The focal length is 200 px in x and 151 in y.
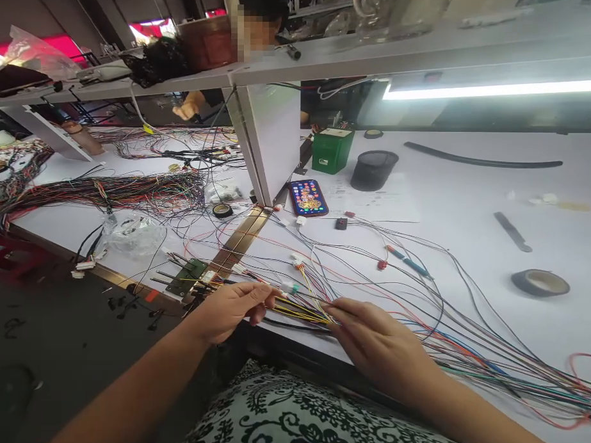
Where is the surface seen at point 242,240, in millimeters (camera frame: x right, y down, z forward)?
(-127, 59, 468)

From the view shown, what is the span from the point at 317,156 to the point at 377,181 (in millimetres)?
185

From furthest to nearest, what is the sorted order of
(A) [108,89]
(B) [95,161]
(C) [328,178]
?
1. (B) [95,161]
2. (C) [328,178]
3. (A) [108,89]

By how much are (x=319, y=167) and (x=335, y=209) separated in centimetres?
21.3

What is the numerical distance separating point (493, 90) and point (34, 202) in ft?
4.121

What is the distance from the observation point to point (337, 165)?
24.11 inches

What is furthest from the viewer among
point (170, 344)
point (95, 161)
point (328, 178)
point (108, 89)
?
point (95, 161)

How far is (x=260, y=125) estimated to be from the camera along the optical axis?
1.104ft

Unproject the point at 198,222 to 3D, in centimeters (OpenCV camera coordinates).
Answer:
(-26.3, 0.4, 50.6)

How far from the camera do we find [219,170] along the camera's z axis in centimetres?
66.3

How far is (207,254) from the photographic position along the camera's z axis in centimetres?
43.8

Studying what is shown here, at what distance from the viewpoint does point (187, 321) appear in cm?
22.9

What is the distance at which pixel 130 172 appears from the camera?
0.698 metres

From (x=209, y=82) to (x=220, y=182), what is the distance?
36.1 centimetres

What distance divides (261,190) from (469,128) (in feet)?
4.106

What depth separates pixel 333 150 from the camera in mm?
562

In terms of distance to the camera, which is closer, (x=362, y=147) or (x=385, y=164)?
(x=385, y=164)

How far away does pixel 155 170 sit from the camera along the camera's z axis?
680mm

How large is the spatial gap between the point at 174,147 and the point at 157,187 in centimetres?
37.9

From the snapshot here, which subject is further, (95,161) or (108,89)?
(95,161)

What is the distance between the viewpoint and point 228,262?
42.6 centimetres

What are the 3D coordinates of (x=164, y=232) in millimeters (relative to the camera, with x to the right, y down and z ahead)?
(-344, 37, 474)

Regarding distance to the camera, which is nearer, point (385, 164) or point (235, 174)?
point (385, 164)
